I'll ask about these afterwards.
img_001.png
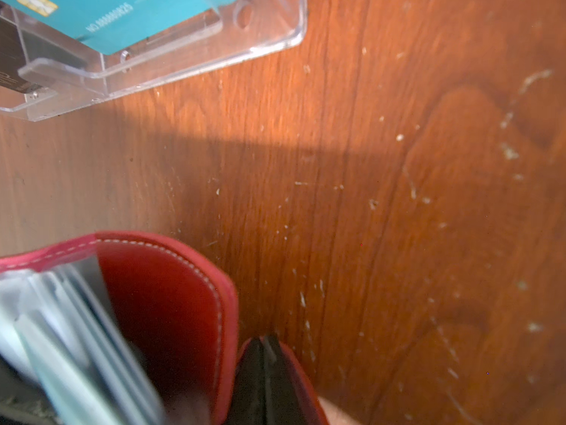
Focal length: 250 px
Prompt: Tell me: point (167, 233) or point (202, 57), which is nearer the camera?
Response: point (202, 57)

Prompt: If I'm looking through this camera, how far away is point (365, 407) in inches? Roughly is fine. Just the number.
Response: 3

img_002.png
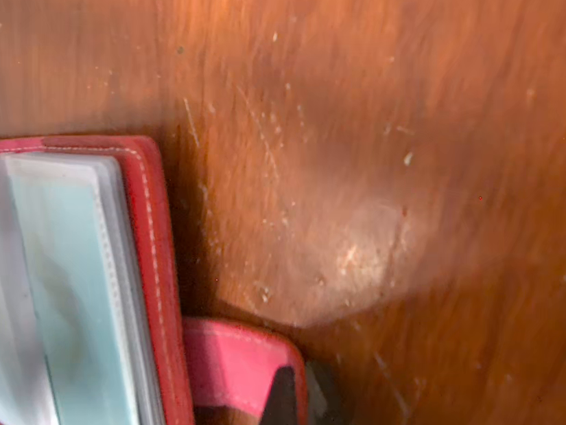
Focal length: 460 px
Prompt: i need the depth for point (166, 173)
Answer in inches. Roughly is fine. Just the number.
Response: 4

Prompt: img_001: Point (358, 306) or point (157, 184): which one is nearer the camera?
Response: point (358, 306)

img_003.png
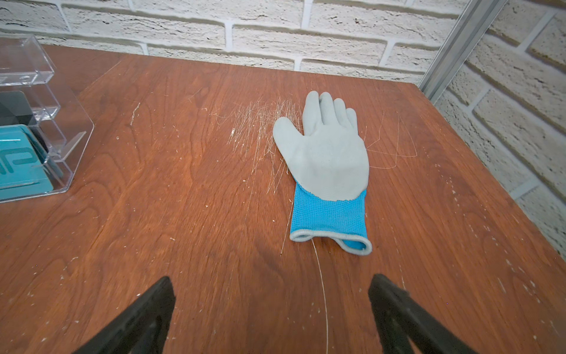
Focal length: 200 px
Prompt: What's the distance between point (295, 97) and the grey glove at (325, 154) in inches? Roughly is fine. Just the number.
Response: 6

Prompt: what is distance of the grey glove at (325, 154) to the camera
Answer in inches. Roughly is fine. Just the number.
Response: 9

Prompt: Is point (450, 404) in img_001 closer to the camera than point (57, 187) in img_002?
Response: yes

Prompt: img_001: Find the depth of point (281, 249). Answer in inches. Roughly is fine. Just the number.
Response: 3

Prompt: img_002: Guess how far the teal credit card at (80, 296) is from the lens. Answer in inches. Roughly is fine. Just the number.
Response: 4

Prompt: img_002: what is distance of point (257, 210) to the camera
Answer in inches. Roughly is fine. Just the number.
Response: 4

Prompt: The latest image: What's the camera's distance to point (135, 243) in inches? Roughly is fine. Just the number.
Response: 7

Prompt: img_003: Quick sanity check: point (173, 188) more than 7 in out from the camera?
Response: yes

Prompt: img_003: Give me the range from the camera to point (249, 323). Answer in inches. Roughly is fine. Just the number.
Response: 6

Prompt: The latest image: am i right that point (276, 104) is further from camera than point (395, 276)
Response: yes

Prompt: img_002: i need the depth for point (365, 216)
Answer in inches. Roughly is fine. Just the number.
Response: 3

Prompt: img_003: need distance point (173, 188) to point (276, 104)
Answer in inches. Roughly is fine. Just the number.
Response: 8

